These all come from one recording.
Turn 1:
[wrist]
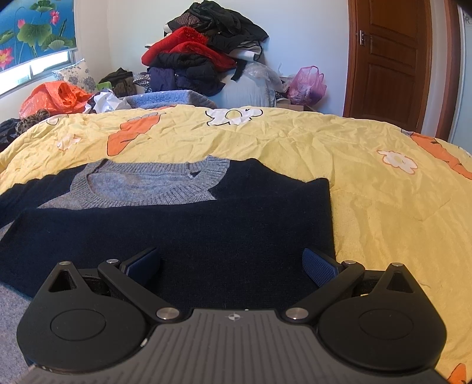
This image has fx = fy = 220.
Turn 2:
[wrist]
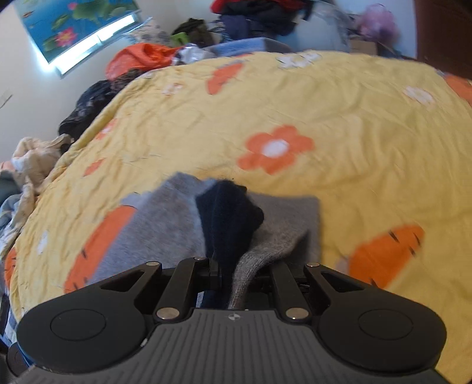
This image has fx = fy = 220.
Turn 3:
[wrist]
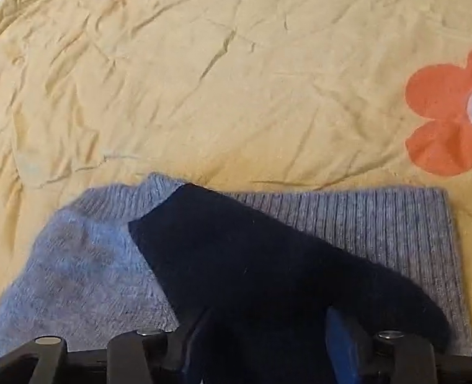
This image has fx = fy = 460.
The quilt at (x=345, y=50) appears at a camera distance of 0.3 m.
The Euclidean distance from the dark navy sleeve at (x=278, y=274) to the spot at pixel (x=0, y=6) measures 0.6 m.
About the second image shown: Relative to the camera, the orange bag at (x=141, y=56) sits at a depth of 0.8 m.
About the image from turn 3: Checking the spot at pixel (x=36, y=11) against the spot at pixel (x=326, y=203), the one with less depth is the spot at pixel (x=326, y=203).
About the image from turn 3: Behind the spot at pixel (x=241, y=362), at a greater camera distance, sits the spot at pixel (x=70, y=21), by 0.3 m.
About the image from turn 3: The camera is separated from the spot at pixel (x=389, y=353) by 0.1 m.
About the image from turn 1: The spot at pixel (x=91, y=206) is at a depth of 0.2 m.
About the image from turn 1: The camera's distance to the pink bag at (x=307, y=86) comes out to 1.5 m.
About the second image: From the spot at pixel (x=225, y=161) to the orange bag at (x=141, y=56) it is 0.9 m.
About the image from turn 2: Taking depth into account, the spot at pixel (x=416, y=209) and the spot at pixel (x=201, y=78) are 0.6 m apart.
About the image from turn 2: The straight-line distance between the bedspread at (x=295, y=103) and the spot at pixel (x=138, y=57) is 0.9 m.
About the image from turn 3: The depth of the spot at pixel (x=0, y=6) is 0.6 m.
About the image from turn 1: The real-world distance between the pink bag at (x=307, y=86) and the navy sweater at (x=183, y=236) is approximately 1.7 m.
